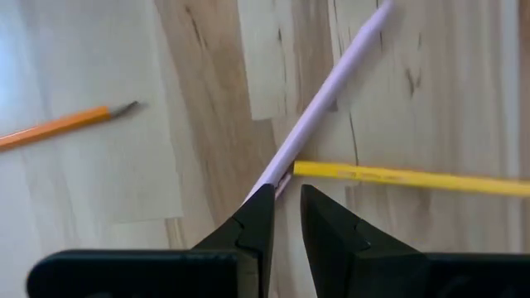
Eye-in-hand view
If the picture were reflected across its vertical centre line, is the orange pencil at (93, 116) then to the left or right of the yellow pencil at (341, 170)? right
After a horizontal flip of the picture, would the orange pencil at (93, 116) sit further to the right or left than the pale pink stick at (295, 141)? right
